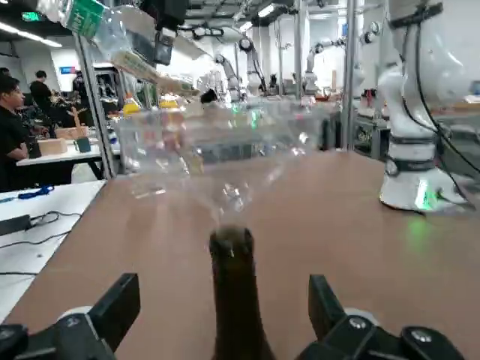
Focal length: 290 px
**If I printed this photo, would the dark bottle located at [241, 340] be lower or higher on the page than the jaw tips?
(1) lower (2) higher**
(1) lower

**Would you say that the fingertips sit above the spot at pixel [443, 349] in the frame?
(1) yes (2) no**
(1) yes

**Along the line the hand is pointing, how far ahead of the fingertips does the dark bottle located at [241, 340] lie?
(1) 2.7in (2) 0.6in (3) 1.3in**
(3) 1.3in

